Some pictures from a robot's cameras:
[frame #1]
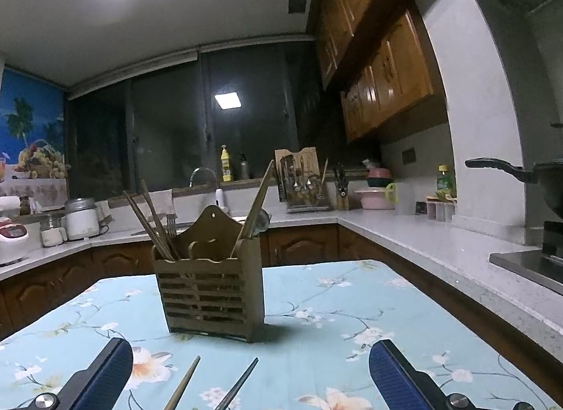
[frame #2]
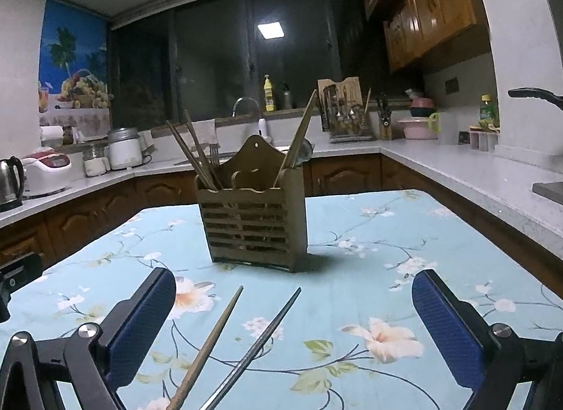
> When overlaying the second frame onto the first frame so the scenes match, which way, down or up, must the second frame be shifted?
down
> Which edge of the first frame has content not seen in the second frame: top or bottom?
top
